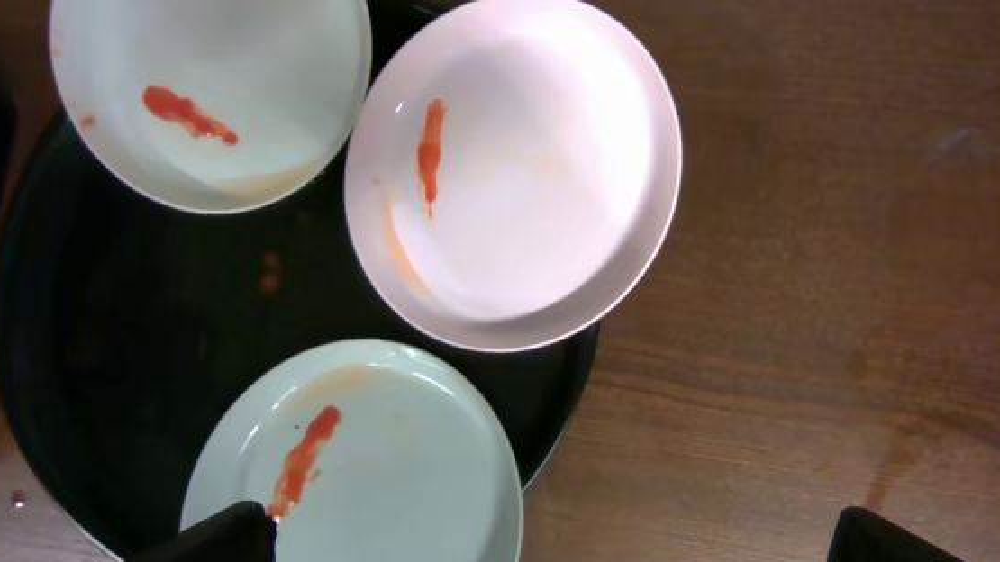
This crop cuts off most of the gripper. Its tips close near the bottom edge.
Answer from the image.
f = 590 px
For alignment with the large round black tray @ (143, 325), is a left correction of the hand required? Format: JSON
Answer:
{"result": true}
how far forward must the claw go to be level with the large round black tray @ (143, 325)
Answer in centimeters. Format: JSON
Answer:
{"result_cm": 25.0}
